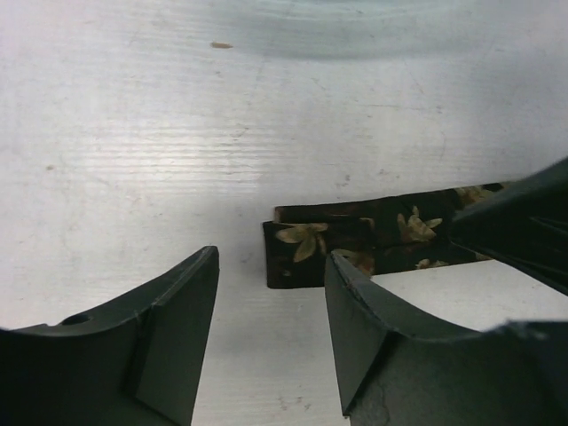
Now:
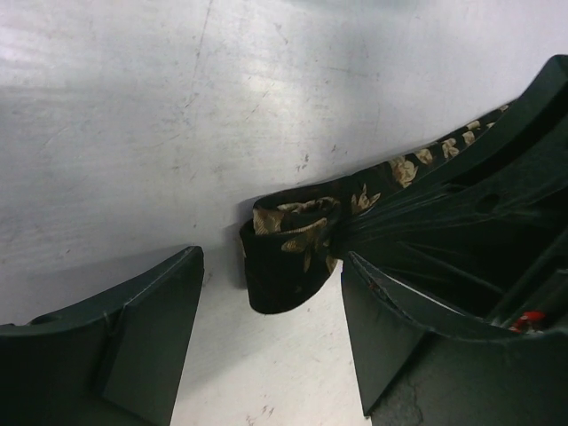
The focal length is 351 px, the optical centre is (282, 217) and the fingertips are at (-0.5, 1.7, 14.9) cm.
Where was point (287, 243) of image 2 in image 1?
[279, 233]
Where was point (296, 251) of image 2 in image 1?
[287, 241]
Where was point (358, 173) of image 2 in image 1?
[407, 195]
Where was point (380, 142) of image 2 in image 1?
[449, 170]
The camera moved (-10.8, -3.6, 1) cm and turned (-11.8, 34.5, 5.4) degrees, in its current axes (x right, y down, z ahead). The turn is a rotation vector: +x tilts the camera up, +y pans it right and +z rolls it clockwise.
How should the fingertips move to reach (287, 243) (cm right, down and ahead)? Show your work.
In image 1: (279, 233)
Lens distortion: small
Without the rotation = (279, 233) rotated by (11.8, -34.5, -5.4) degrees = (32, 165)
Shift in x = 32 - 287 = -255 px
Pixels from centre = 32 - 282 = -250 px
Depth = (focal length * move right - pixels from centre * move ahead) / shift = (351 * (-10.8) - (-250) * 1) / (-255) = (-3790.8 - (-250)) / (-255) = -3540.8 / (-255) = 13.9 cm
Right of the camera = (x - centre x) * depth / focal length = (287 - 282) * 13.9 / 351 = 0.2 cm
Down from the camera = (y - centre y) * depth / focal length = (243 - 217) * 13.9 / 351 = 1.0 cm
Offset = (right, down, depth) - fingertips = (0.2, 1.0, 13.9) - (-0.5, 1.7, 14.9) = (0.7, -0.7, -1.0) cm
Is that point where the fingertips would close? maybe
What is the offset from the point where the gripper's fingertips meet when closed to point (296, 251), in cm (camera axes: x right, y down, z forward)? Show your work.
In image 1: (287, 241)
Lens distortion: small
Without the rotation = (287, 241) rotated by (11.8, -34.5, -5.4) degrees = (46, 175)
Shift in x = 46 - 296 = -250 px
Pixels from centre = 46 - 282 = -236 px
Depth = (focal length * move right - pixels from centre * move ahead) / shift = (351 * (-10.8) - (-236) * 1) / (-250) = (-3790.8 - (-236)) / (-250) = -3554.8 / (-250) = 14.2 cm
Right of the camera = (x - centre x) * depth / focal length = (296 - 282) * 14.2 / 351 = 0.6 cm
Down from the camera = (y - centre y) * depth / focal length = (251 - 217) * 14.2 / 351 = 1.4 cm
Offset = (right, down, depth) - fingertips = (0.6, 1.4, 14.2) - (-0.5, 1.7, 14.9) = (1.1, -0.3, -0.7) cm
Is that point where the fingertips would close? yes
